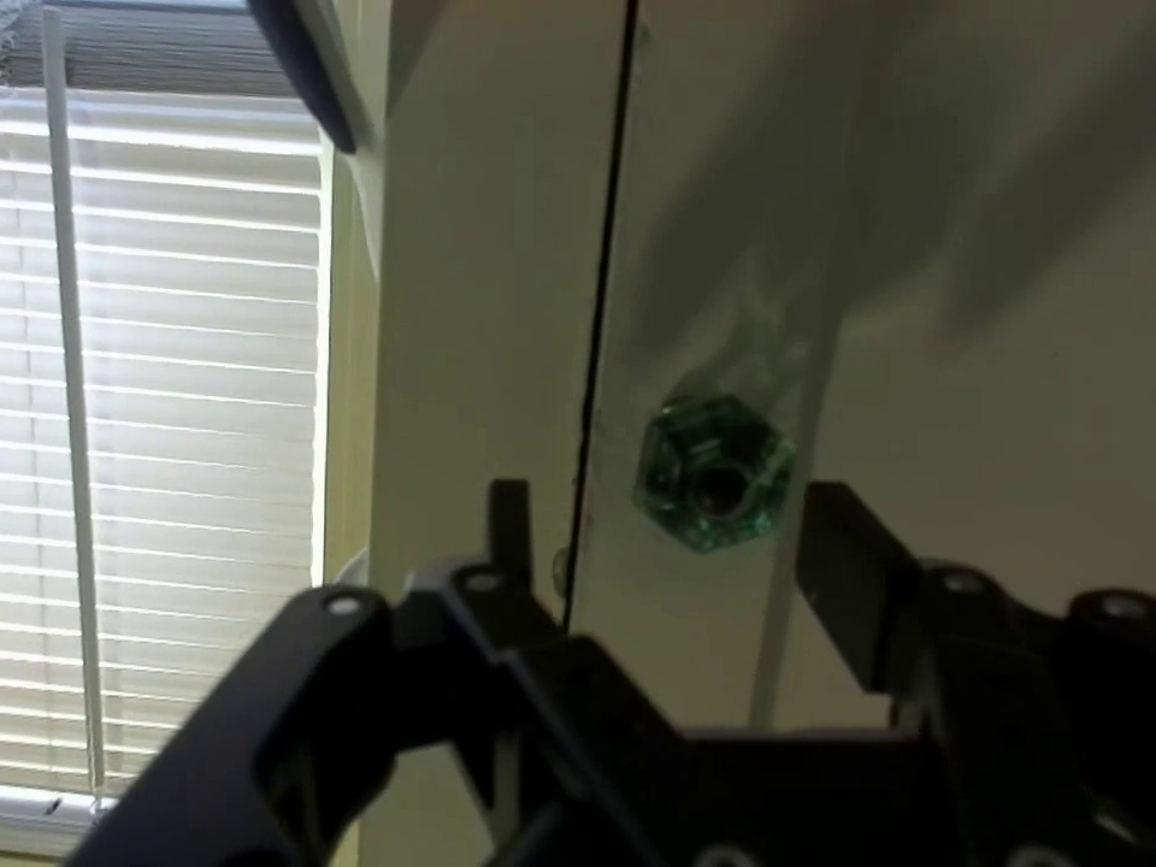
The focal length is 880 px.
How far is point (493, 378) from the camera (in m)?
0.177
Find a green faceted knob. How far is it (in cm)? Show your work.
Location: (717, 459)
Edges: (699, 550), (729, 396)
Span in pixels = sqrt((729 - 699)**2 + (550 - 396)**2) = 157 px
Actual span ~ 3.2 cm
Distance from the camera = focal length * actual span / span in pixels = 880 * 3.2 / 157 = 17.9 cm
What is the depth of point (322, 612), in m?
0.115
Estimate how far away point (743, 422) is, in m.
0.178
